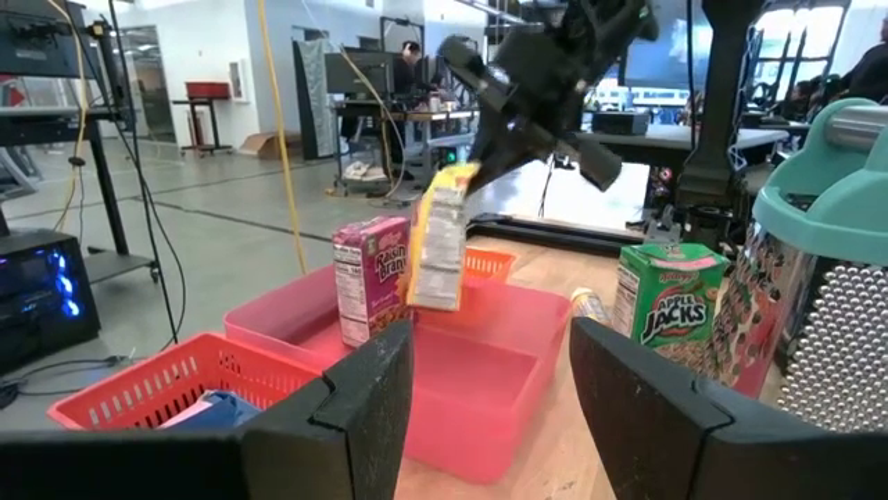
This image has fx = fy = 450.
vertical error from the tool axis to the pink tray located at 486,365, wrist view: Down by 7.4 inches
remaining fingertip advance to the grater located at 806,296: 3.9 inches
depth reading for the pink carton located at 371,242: 15.4 inches
fingertip plane to the green carton located at 670,272: 9.2 inches
